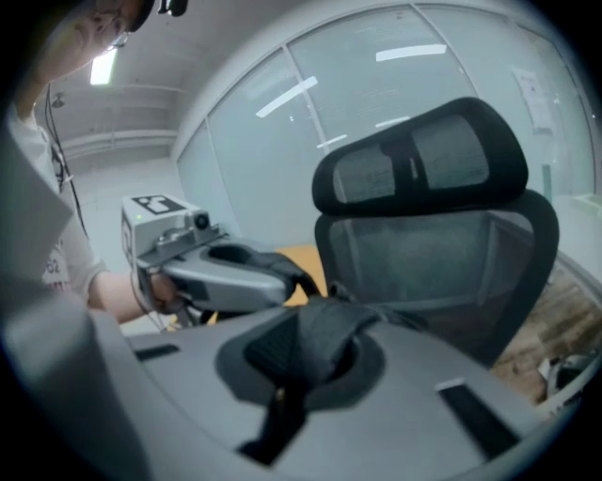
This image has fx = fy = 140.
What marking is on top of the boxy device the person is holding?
It has a black and white square marker printed on it, like a fiducial tag.

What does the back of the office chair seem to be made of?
It seems to be dark mesh stretched over a black plastic frame.

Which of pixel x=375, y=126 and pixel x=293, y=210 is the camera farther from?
pixel x=293, y=210

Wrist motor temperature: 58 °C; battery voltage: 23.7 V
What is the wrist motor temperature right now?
58 °C

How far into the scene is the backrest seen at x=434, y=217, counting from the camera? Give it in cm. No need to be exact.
around 20 cm

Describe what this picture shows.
A fisheye view over a grey gripper body with a black strap shows a person at the left holding a similar device, next to a black office chair in a room with frosted glass panels.

